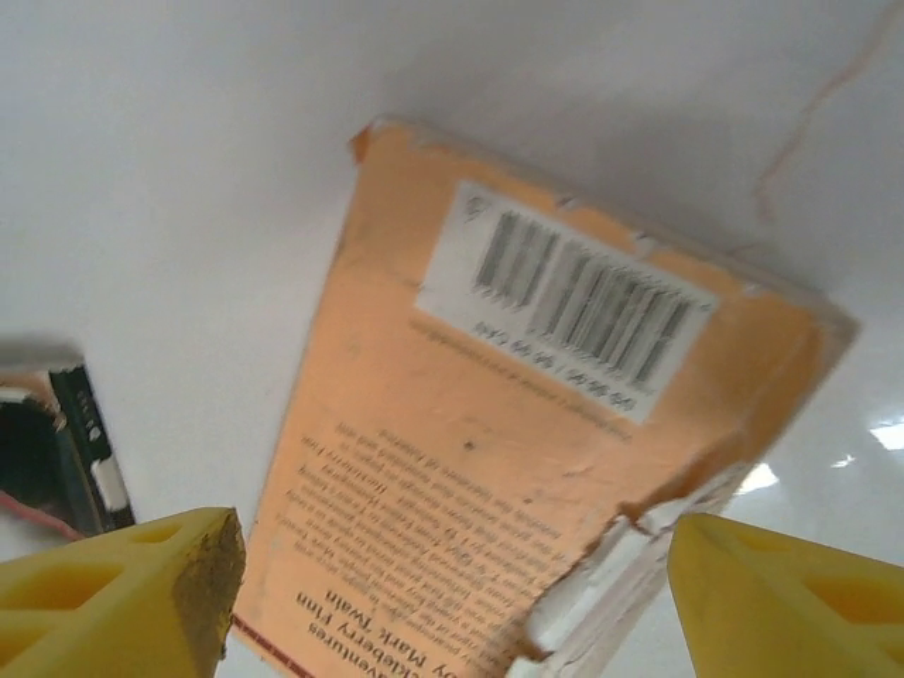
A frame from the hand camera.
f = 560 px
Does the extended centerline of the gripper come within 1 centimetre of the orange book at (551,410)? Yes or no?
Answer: No.
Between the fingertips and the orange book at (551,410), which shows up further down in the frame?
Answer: The fingertips.
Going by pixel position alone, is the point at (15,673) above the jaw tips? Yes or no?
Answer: No.
